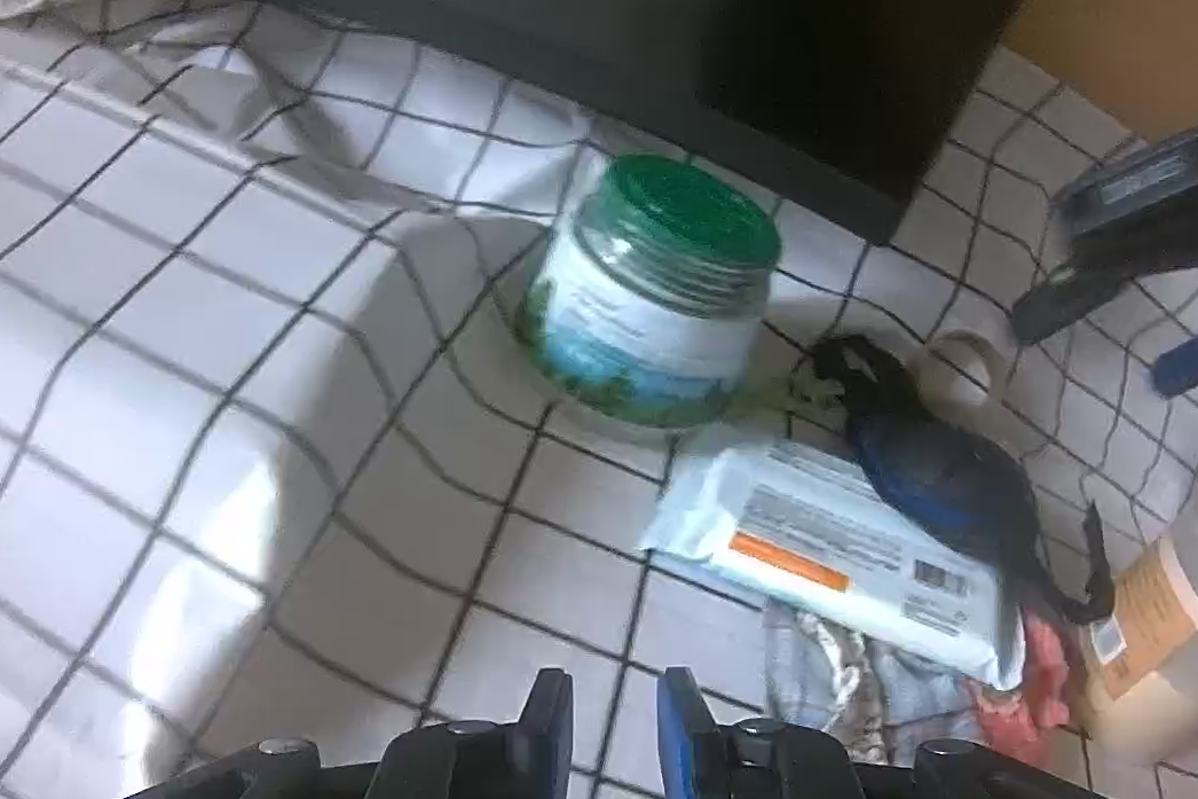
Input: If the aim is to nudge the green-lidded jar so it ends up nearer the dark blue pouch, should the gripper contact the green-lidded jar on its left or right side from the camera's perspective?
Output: Left.
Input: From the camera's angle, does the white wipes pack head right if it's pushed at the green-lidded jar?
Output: No.
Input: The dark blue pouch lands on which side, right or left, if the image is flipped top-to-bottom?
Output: Right.
